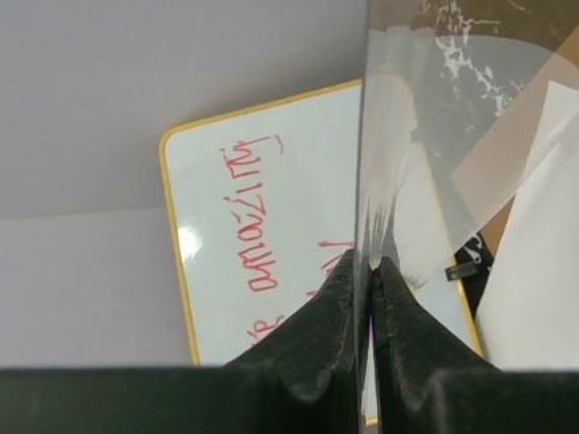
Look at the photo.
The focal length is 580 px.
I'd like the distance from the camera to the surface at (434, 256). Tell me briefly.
The z-distance from the camera to the surface at (434, 256) is 56.1 centimeters.
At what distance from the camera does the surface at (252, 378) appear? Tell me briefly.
Measured from the camera, the surface at (252, 378) is 3.5 centimeters away.
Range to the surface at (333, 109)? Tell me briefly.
From the viewpoint of this photo, the surface at (333, 109) is 62.4 centimeters away.
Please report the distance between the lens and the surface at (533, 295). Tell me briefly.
The distance between the lens and the surface at (533, 295) is 50.0 centimeters.
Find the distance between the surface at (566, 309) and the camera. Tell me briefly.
The camera sees the surface at (566, 309) at a depth of 46.7 centimeters.
